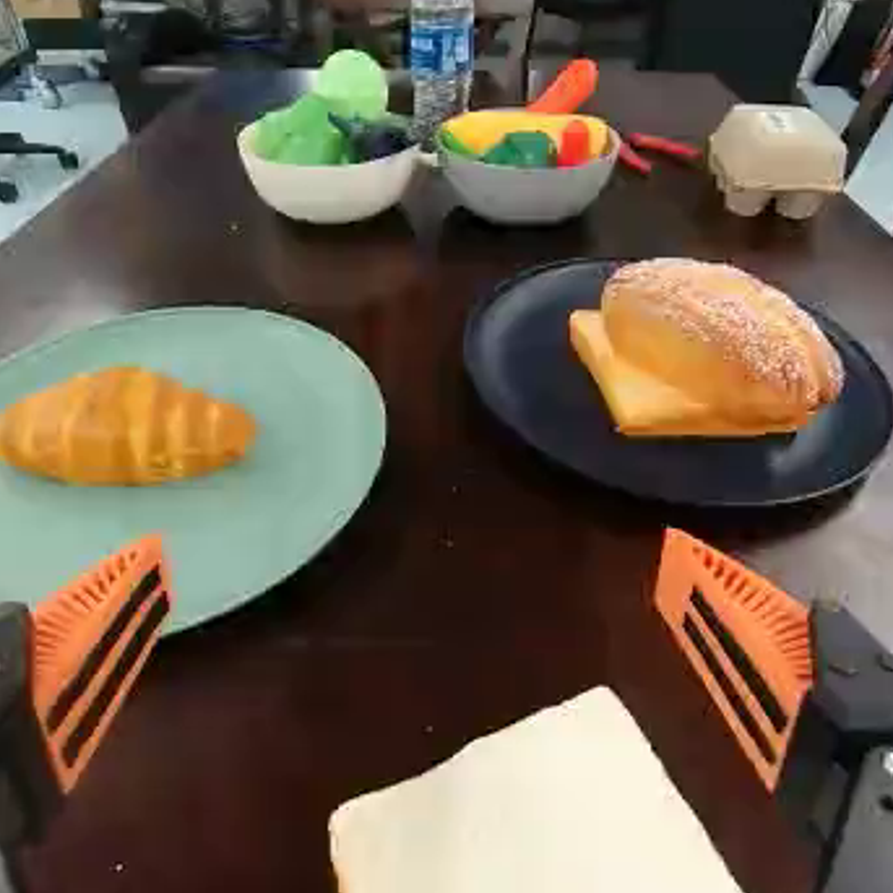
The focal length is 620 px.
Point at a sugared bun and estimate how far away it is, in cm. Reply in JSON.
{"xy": [706, 326], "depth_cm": 32.5}
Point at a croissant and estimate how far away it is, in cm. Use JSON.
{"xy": [115, 428], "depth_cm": 30.8}
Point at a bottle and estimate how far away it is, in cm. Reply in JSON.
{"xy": [438, 19], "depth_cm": 58.8}
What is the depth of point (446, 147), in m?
0.55
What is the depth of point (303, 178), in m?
0.52
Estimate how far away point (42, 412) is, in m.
0.32
